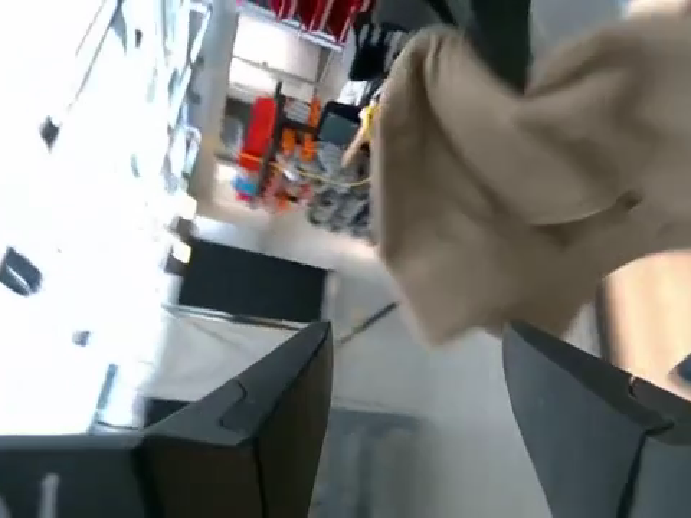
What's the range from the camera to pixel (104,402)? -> 171.4 inches.
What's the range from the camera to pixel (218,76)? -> 205.8 inches.
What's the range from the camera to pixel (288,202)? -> 149.0 inches.
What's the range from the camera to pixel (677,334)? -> 20.0 inches.
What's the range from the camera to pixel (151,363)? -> 181.8 inches.
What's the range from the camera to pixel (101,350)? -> 179.2 inches.
